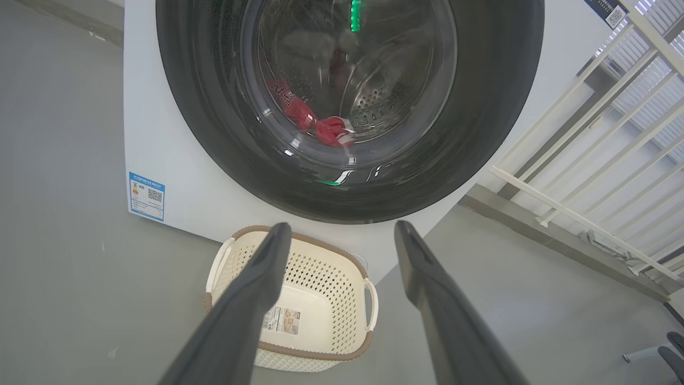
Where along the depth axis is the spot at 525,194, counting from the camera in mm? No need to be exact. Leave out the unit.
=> 1579
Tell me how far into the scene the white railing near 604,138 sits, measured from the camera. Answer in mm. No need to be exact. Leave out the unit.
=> 1260
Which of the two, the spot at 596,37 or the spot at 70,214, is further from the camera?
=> spot at 70,214
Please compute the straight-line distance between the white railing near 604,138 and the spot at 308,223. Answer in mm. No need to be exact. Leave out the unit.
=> 1626
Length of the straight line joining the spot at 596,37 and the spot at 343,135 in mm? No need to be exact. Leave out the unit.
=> 385
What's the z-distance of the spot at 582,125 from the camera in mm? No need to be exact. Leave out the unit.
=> 1277
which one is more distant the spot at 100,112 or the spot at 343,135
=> spot at 100,112
